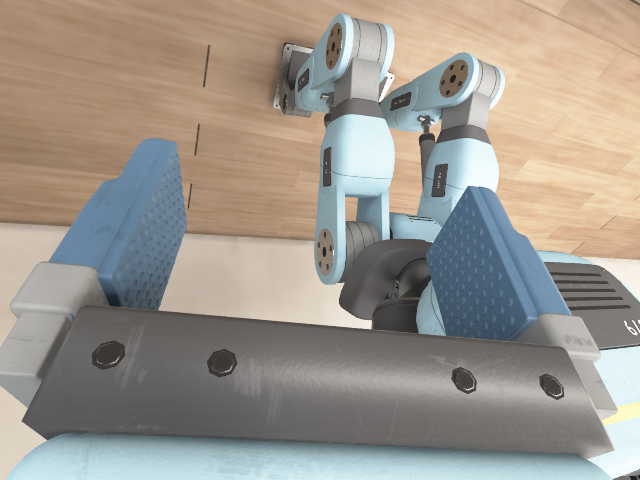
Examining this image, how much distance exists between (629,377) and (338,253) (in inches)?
19.13

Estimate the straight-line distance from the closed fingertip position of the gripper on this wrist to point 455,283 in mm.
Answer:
54

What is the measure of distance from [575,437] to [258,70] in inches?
53.44

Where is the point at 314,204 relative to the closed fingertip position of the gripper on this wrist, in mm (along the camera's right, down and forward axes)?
(-27, -162, 1649)

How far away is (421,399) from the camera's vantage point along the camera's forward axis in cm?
6.2

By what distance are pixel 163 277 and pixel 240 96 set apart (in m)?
1.315

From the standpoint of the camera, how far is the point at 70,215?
4.886 feet

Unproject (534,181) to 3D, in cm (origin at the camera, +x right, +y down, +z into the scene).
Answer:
(121.9, -33.2, 206.7)

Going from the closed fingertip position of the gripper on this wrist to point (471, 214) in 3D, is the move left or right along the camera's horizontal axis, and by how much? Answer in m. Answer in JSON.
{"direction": "right", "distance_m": 0.049}

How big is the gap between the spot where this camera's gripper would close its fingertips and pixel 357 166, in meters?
0.637

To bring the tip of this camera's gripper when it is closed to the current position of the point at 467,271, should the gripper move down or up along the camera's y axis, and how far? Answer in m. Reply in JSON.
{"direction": "down", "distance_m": 0.022}

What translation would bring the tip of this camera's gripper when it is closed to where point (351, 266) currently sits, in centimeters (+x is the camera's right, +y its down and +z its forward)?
(6.8, 6.9, 65.3)

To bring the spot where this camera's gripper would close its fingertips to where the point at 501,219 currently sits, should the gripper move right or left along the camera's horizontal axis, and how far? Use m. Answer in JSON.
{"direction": "right", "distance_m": 0.056}

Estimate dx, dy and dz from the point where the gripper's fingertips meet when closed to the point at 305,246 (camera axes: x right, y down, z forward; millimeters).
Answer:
(-77, 47, 1798)

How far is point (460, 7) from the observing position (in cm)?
125.5

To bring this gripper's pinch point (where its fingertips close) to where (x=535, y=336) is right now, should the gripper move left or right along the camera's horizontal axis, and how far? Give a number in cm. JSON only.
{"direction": "right", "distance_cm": 5.3}

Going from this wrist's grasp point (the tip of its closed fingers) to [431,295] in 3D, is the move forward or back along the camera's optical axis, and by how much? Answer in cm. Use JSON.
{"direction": "forward", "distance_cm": 41.0}

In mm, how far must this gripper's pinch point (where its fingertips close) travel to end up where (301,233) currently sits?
1784

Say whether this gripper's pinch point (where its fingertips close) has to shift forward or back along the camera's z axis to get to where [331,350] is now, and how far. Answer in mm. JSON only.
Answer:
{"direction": "back", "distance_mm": 65}

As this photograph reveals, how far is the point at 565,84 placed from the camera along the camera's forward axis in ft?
5.286
